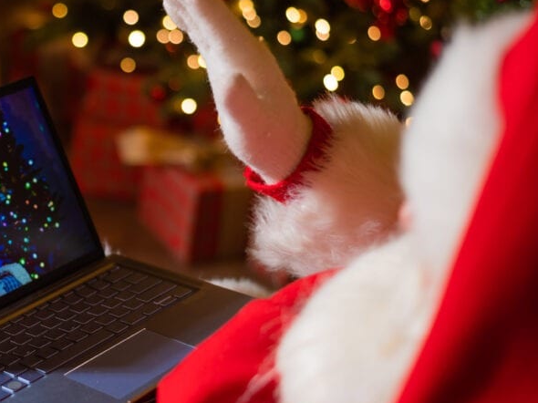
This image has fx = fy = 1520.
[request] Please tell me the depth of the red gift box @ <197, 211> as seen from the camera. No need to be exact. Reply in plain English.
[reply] The red gift box @ <197, 211> is at a depth of 2.2m.
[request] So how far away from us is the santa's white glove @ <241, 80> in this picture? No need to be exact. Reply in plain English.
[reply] Seen from the camera, the santa's white glove @ <241, 80> lies at a depth of 1.2m.
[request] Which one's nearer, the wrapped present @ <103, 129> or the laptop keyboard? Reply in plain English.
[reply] Looking at the wrapped present @ <103, 129> and the laptop keyboard, what sits nearer the lens is the laptop keyboard.
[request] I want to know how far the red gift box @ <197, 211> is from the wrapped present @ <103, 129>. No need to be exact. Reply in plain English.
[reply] The wrapped present @ <103, 129> lies at a distance from the red gift box @ <197, 211> of about 0.3m.
